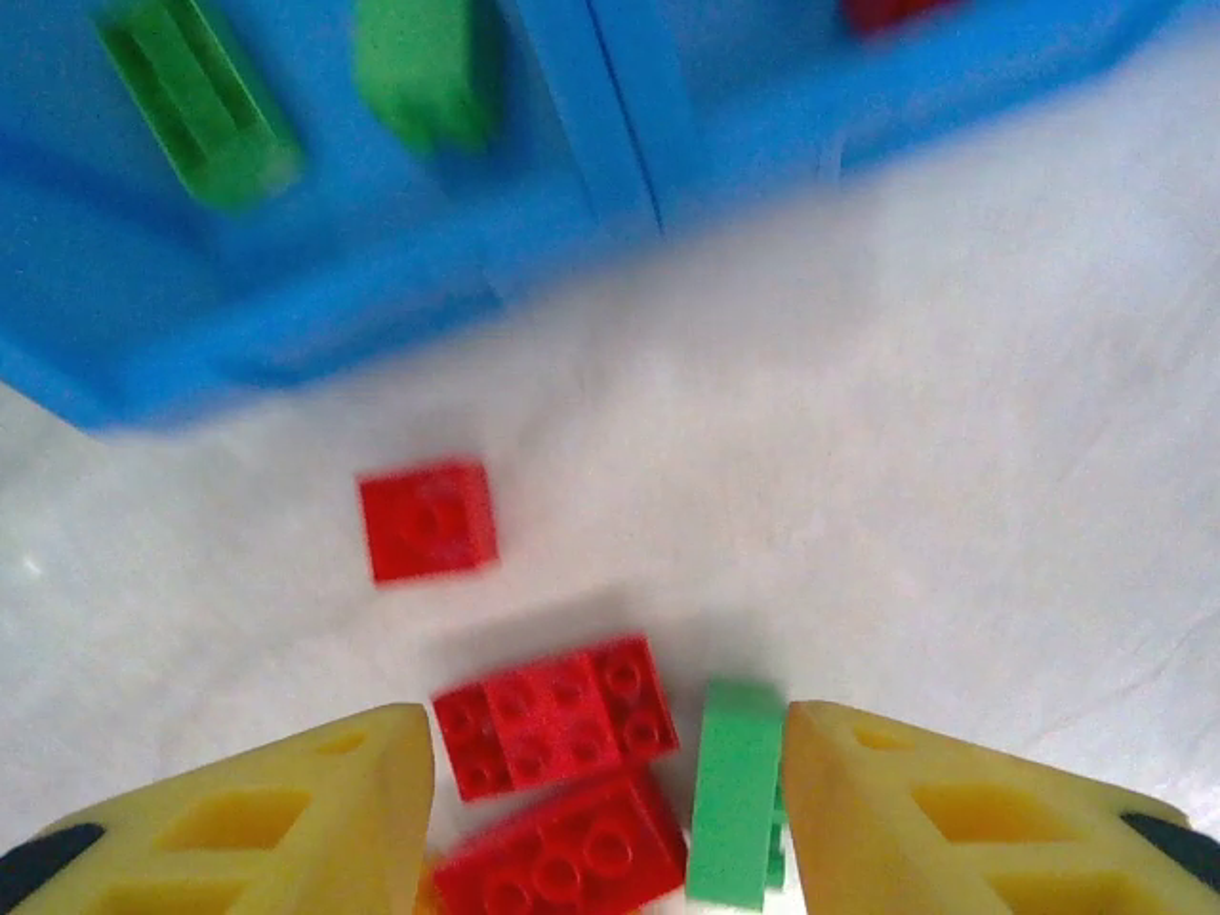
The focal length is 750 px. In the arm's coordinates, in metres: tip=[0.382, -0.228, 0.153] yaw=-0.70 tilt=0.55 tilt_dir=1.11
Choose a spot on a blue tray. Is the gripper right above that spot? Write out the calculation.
Blue tray: at (382, 325)
Spot straight below the gripper: (665, 614)
Offset right in the image ≈ -0.066 m
Offset up in the image ≈ 0.077 m
Image right, in the arm's axes = (cos(yaw), sin(yaw)) = (cos(-0.70), sin(-0.70)) = (0.765, -0.644)
Image up, in the arm's axes = (-sin(yaw), cos(yaw)) = (0.644, 0.765)
Move = offset right × image right + offset up × image up = -0.066 × (0.765, -0.644) + 0.077 × (0.644, 0.765) = (-0.001, 0.101) m
New position = tip + move = (0.382, -0.228) + (-0.001, 0.101) = (0.381, -0.127) m
Distance to move = √((-0.001)² + 0.101²) = 0.101 m
Lined up (within 0.02 m)? 0.101 ≥ 0.02, so no
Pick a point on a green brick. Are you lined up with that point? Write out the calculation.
Green brick: at (734, 792)
Spot straight below the gripper: (665, 614)
Offset right in the image ≈ 0.019 m
Offset up in the image ≈ -0.039 m
Image right, in the arm's axes = (cos(yaw), sin(yaw)) = (cos(-0.70), sin(-0.70)) = (0.765, -0.644)
Image up, in the arm's axes = (-sin(yaw), cos(yaw)) = (0.644, 0.765)
Move = offset right × image right + offset up × image up = 0.019 × (0.765, -0.644) + (-0.039) × (0.644, 0.765) = (-0.011, -0.042) m
New position = tip + move = (0.382, -0.228) + (-0.011, -0.042) = (0.371, -0.270) m
Distance to move = √((-0.011)² + (-0.042)²) = 0.043 m
Lined up (within 0.02 m)? 0.043 ≥ 0.02, so no
